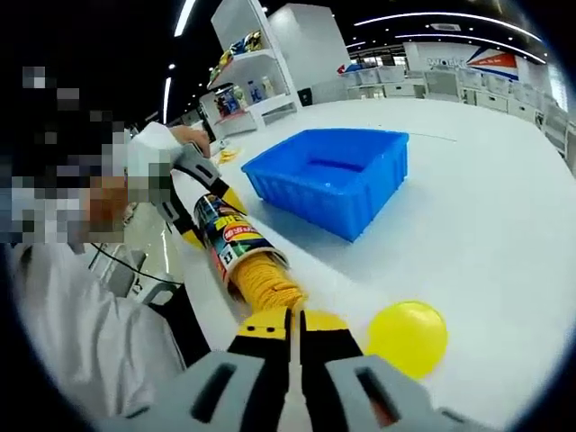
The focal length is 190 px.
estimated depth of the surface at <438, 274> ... 13.7 centimeters
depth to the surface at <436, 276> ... 13.6 centimeters
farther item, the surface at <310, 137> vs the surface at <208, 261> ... the surface at <310, 137>
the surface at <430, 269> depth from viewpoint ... 14.5 centimeters
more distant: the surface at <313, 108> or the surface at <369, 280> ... the surface at <313, 108>
